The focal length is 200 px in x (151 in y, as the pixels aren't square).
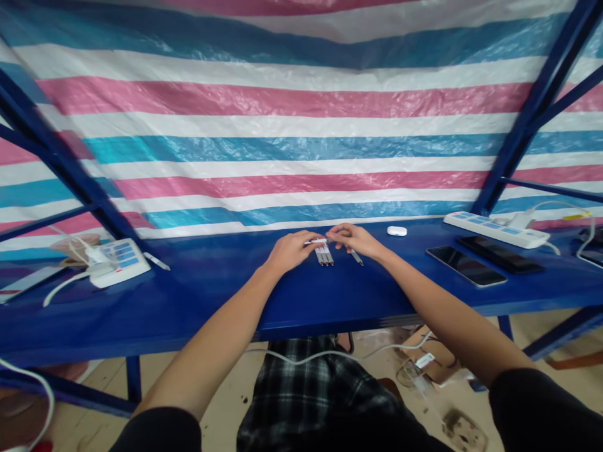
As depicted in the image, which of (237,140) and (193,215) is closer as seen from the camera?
(237,140)

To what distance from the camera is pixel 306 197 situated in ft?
2.048

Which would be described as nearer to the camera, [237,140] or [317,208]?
[237,140]

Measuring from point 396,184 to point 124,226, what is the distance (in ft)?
2.855

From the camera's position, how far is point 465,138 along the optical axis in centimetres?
52.2

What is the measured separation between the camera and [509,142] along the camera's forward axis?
497mm

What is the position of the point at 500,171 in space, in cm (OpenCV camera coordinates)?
(59.1, -21.6, 54.4)

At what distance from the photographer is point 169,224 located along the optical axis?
66.2cm

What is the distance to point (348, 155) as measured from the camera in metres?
0.567

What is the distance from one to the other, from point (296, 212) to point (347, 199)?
7.05 inches

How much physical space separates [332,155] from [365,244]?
36.5 cm

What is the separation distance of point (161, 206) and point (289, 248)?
0.480m

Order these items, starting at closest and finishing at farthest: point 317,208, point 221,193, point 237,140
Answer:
point 237,140, point 221,193, point 317,208

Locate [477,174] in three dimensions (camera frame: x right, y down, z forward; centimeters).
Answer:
(55.2, -21.4, 58.2)

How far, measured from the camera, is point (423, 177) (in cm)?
61.6

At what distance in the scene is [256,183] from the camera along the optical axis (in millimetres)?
598

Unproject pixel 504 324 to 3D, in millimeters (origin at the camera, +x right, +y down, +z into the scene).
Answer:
(678, 435, 608)

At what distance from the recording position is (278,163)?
22.24 inches

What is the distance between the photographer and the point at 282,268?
0.382 metres

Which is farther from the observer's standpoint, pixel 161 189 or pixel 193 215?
pixel 193 215

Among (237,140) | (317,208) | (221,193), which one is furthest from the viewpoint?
(317,208)

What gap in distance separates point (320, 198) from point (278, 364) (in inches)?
22.30

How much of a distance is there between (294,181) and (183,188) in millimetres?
321
